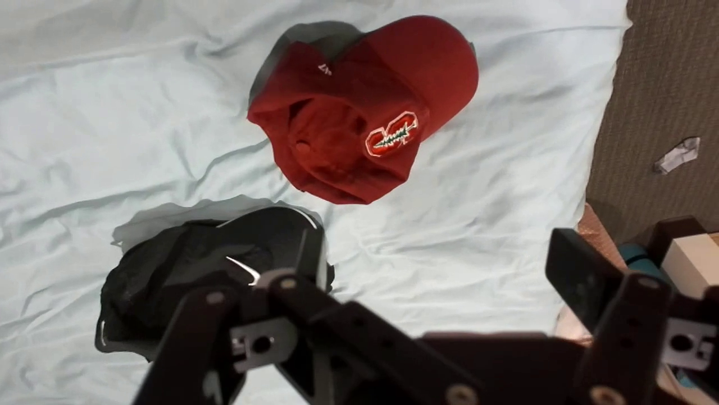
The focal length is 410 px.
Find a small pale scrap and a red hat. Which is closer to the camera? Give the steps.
Small pale scrap: pixel (685, 152), depth ≈ 155.7 cm
Red hat: pixel (345, 111), depth ≈ 37.8 cm
Comparison: 37.8 < 155.7
Closer to the camera: red hat
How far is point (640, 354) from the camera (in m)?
0.081
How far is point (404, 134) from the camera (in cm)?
39.7
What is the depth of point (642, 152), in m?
1.557
